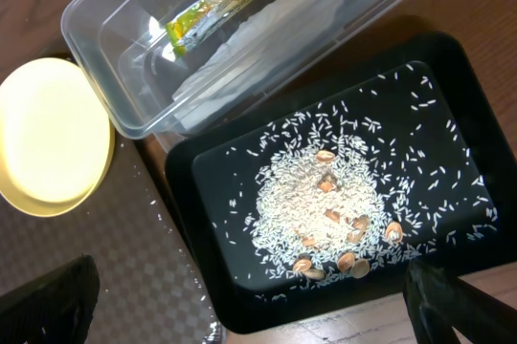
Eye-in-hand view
the black tray located at (x=434, y=53) left or right of hand: Right
forward distance from the gripper tips along the approach axis to the black tray located at (x=434, y=53): 21 centimetres
the black tray located at (x=434, y=53) vertical alignment error from the tool axis, hand camera: 5 centimetres up
